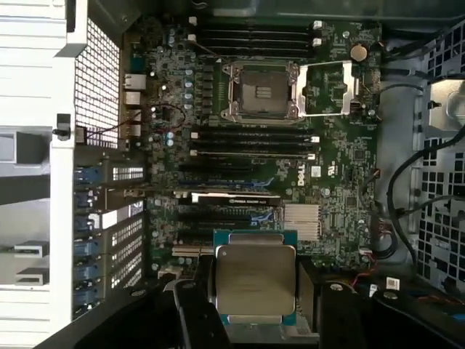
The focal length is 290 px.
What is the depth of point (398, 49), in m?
0.364
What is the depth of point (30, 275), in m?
0.358
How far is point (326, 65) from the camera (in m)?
0.353
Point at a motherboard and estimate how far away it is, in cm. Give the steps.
Pixel: (260, 119)
Edges: (138, 146), (375, 146)
Span in the image = 375 − 138 = 237 px
True span ≈ 29.5 cm
Distance from the camera = focal length × true span / span in the image = 290 × 29.5 / 237 = 36.1 cm
